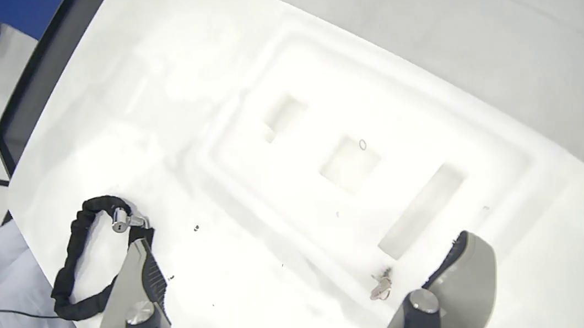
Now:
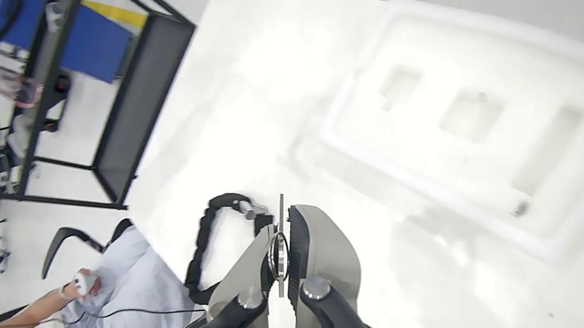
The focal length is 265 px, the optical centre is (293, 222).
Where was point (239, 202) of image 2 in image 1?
[115, 209]
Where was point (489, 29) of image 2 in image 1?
[383, 66]
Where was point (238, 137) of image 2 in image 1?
[127, 135]
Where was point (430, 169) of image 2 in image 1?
[303, 213]
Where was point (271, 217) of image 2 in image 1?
[151, 230]
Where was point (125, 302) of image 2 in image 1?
[0, 302]
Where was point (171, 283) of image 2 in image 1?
hidden
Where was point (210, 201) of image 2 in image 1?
[85, 203]
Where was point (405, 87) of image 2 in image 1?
[292, 115]
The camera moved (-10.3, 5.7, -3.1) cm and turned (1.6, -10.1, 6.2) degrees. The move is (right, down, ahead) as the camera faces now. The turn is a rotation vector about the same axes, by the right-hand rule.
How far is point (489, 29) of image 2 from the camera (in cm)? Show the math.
Match in image 1: (383, 66)
Lens distortion: too large to triangulate
Depth: about 27.1 cm
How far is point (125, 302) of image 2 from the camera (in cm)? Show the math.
Match in image 1: (0, 302)
Lens distortion: too large to triangulate
Depth: about 75.2 cm
